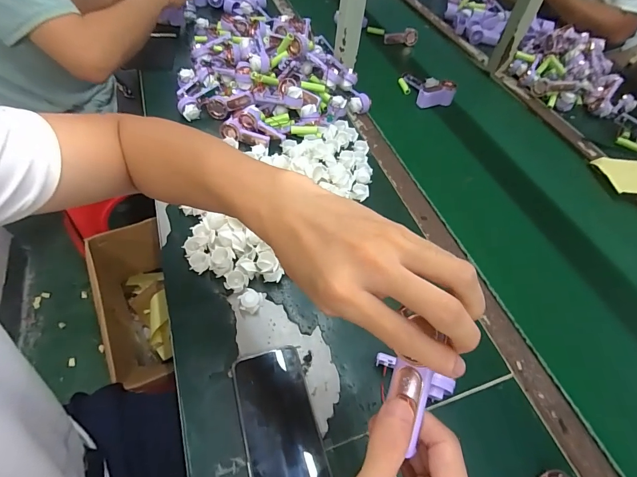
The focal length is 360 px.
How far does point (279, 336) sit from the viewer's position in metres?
0.46

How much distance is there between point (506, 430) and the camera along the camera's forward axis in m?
0.40

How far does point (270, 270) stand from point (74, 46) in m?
0.52

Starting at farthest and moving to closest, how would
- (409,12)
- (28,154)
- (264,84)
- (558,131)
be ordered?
(409,12) → (558,131) → (264,84) → (28,154)

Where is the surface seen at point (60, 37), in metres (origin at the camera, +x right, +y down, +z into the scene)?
(-0.431, -0.335, 0.598)

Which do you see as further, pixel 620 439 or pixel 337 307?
pixel 620 439

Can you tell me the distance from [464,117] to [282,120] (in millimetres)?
400

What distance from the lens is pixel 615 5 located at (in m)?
1.00

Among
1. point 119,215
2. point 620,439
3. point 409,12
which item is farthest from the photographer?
point 119,215

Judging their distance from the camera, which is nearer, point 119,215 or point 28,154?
point 28,154

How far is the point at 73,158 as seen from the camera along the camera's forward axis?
0.965 feet

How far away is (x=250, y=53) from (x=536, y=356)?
0.72m

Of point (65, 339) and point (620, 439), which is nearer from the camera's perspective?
point (620, 439)

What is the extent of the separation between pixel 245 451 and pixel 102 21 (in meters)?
0.72

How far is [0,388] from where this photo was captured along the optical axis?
273 millimetres

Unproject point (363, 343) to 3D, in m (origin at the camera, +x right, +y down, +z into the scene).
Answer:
(0.057, 0.135, 0.457)

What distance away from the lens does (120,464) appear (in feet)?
1.46

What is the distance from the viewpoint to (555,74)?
0.84 m

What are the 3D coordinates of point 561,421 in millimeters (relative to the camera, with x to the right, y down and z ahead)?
(286, 216, 420)

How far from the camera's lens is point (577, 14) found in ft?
3.51

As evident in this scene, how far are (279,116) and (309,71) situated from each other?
0.418ft

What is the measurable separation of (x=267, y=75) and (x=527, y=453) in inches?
28.07

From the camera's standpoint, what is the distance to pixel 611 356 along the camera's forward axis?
0.48 meters
